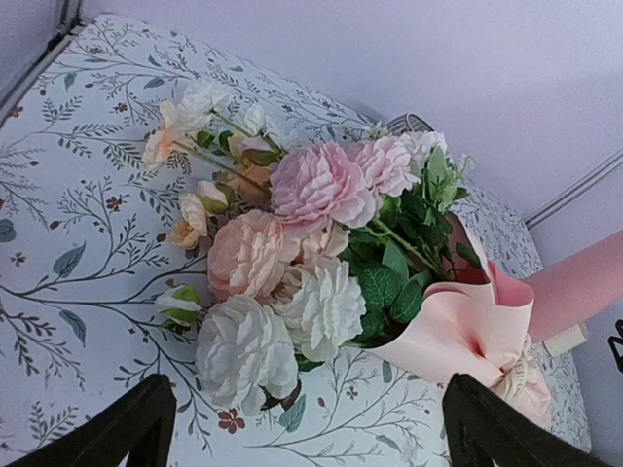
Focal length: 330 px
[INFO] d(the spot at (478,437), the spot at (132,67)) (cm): 42
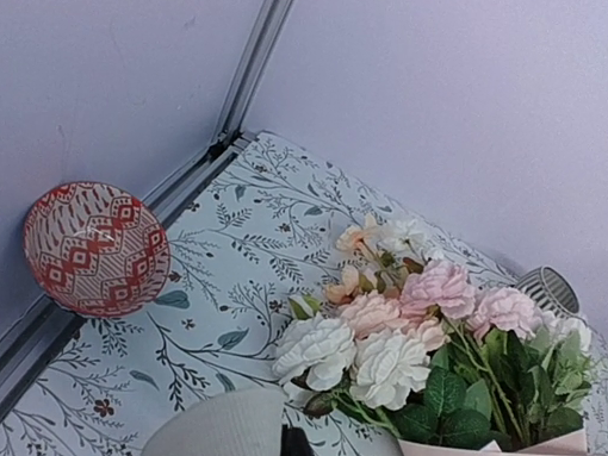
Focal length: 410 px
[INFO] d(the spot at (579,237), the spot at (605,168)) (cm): 12
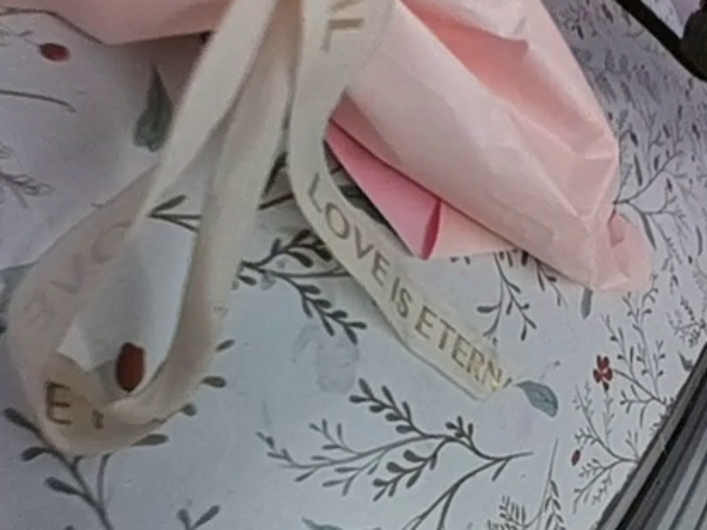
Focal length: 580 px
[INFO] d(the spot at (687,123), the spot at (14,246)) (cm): 52
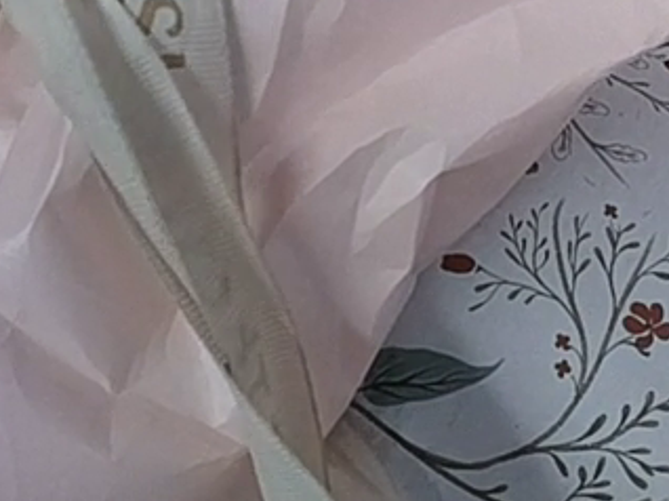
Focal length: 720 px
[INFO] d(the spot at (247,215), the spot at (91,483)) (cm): 5
